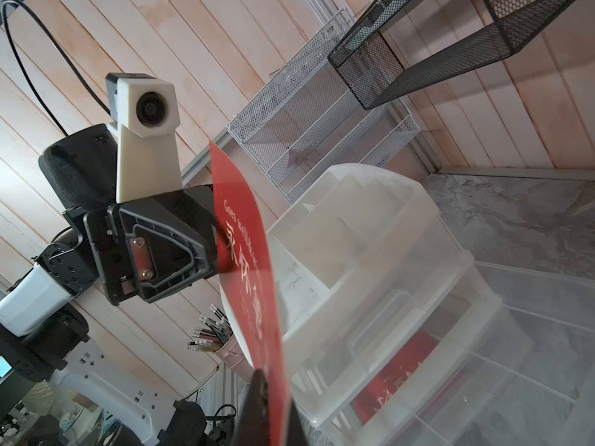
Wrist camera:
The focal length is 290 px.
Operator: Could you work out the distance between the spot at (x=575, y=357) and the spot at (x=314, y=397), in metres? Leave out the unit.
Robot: 0.269
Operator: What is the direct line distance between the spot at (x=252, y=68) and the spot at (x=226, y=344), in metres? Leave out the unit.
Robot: 0.603
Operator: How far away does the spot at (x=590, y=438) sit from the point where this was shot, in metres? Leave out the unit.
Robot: 0.275
